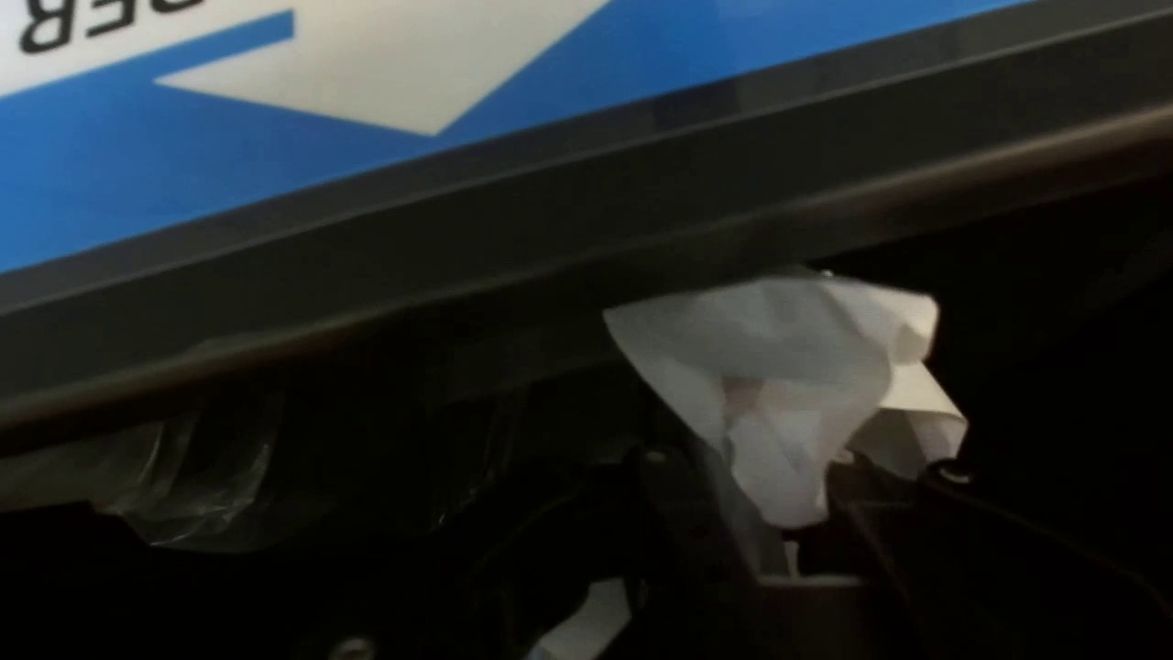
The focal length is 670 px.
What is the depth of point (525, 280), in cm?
10.0
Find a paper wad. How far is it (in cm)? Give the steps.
Location: (789, 367)
Opposite edges: (761, 277), (823, 520)
Size in pixels = √((823 - 761)² + (520 - 277)²) = 251 px
Real size ≈ 4.4 cm
Depth = focal length · real size / size in pixels = 670 · 4.4 / 251 = 11.7 cm
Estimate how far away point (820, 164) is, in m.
0.10
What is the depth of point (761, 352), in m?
0.11
